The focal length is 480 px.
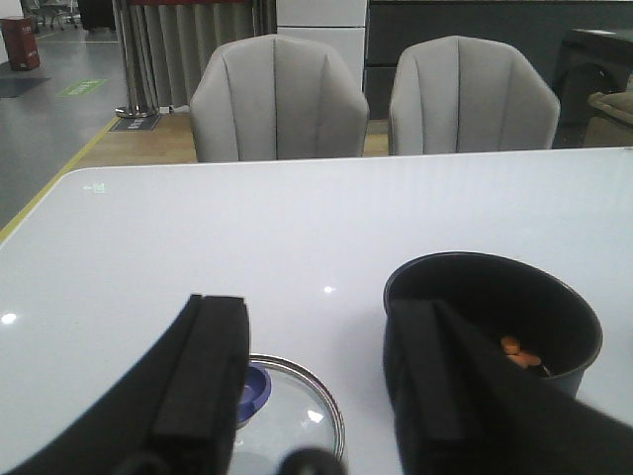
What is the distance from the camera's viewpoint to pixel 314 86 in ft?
4.470

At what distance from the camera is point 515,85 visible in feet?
4.496

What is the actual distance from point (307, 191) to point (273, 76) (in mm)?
672

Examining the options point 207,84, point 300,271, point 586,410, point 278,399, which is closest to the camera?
point 586,410

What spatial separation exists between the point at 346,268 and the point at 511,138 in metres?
0.983

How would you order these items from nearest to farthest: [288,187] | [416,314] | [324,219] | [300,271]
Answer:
1. [416,314]
2. [300,271]
3. [324,219]
4. [288,187]

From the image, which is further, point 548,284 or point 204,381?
point 548,284

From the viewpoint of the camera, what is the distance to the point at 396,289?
439 mm

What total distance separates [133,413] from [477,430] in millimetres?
55

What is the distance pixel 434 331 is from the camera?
102mm

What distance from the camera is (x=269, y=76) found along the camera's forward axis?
137.6cm

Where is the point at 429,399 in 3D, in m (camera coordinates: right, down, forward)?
(0.020, 0.032, 0.086)

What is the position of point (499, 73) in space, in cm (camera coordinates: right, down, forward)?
(51.9, -40.3, 138.7)

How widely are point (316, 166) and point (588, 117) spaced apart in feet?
4.667

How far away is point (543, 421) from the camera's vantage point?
0.229ft

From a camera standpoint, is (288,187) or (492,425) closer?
(492,425)

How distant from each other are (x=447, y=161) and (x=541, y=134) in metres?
0.549

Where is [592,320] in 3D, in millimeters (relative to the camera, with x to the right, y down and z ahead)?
(216, 82, 383)

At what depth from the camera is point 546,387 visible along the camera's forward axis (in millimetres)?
78

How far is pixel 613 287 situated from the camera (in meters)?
0.583

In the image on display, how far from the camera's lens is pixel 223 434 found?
0.085 metres

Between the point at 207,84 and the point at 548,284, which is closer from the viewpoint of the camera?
the point at 548,284

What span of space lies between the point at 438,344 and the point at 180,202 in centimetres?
72.2
